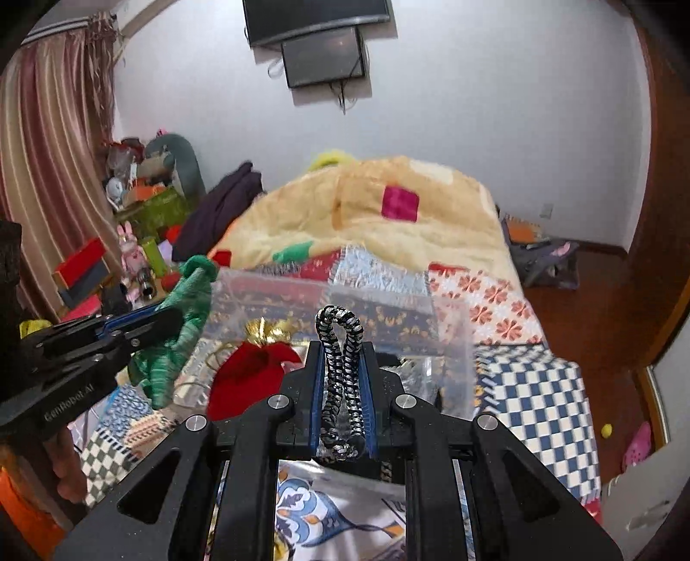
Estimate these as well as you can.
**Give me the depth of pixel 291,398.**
~78 millimetres

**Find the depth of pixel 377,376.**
~91 millimetres

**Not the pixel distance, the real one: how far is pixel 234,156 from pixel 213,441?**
~1698 millimetres

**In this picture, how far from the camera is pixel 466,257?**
~482 millimetres

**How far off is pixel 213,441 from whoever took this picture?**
~62 millimetres

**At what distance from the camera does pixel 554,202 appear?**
~1134 millimetres

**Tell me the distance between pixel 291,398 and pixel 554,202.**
~1767 millimetres

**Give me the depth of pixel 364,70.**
~947 millimetres

